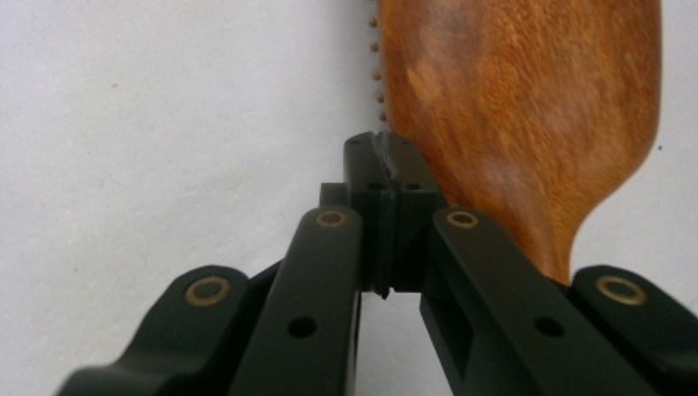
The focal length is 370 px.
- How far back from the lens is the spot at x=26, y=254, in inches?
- 4.3 in.
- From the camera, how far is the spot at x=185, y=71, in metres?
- 0.121 m.
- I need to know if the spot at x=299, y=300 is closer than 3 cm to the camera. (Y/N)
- N.
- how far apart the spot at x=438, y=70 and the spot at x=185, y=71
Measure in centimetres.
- 8.3 cm.
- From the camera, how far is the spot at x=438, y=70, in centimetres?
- 9.3 cm.
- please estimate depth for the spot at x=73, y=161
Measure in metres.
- 0.114 m.
